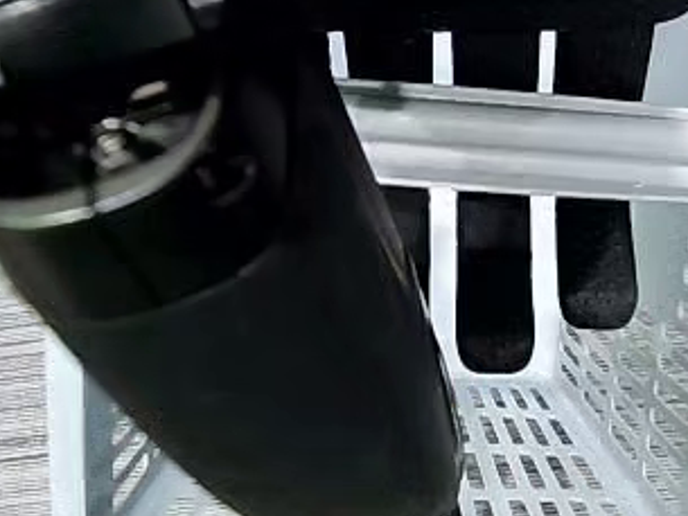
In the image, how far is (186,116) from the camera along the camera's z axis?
0.056 m

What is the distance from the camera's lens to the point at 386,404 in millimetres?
77

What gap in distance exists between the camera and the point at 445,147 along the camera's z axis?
0.118 meters

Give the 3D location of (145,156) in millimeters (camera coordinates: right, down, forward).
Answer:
(-15, -8, 56)

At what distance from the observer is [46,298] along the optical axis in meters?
0.062

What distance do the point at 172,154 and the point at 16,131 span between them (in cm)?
1.3

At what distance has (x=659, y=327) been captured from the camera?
0.869ft

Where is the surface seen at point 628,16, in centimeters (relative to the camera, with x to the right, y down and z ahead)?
(3.8, -3.2, 8.6)

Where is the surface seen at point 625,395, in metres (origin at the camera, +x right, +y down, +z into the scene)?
(0.126, 0.062, 0.289)

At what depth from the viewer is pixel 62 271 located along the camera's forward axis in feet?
0.191

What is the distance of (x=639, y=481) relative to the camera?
0.876ft

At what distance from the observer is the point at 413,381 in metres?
0.080

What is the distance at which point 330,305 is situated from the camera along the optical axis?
0.066 metres
